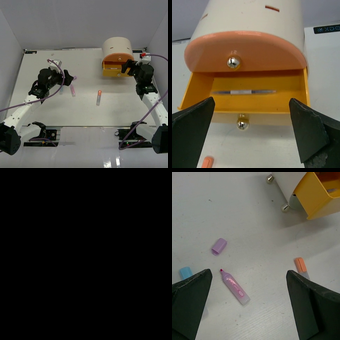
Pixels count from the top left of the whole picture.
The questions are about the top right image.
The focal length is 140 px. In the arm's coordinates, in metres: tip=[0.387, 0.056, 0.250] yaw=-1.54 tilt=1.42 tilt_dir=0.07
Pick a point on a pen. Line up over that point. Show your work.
Pen: pixel (244, 92)
Spot straight below the gripper: (267, 125)
Offset right in the image ≈ -0.052 m
Offset up in the image ≈ 0.081 m
Image right, in the arm's axes = (cos(yaw), sin(yaw)) = (cos(-1.54), sin(-1.54)) = (0.031, -1.000)
Image up, in the arm's axes = (-sin(yaw), cos(yaw)) = (1.000, 0.031)
Move = offset right × image right + offset up × image up = -0.052 × (0.031, -1.000) + 0.081 × (1.000, 0.031) = (0.079, 0.055) m
New position = tip + move = (0.387, 0.056) + (0.079, 0.055) = (0.466, 0.111) m
Length of the move = √(0.079² + 0.055²) = 0.096 m
Lined up to begin with (within 0.02 m)? 0.096 ≥ 0.02, so no
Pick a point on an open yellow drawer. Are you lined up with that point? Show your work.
Open yellow drawer: pixel (197, 96)
Spot straight below the gripper: (267, 125)
Offset right in the image ≈ -0.139 m
Offset up in the image ≈ 0.060 m
Image right, in the arm's axes = (cos(yaw), sin(yaw)) = (cos(-1.54), sin(-1.54)) = (0.031, -1.000)
Image up, in the arm's axes = (-sin(yaw), cos(yaw)) = (1.000, 0.031)
Move = offset right × image right + offset up × image up = -0.139 × (0.031, -1.000) + 0.060 × (1.000, 0.031) = (0.056, 0.141) m
New position = tip + move = (0.387, 0.056) + (0.056, 0.141) = (0.443, 0.197) m
Length of the move = √(0.056² + 0.141²) = 0.152 m
Lined up (within 0.02 m)? 0.152 ≥ 0.02, so no
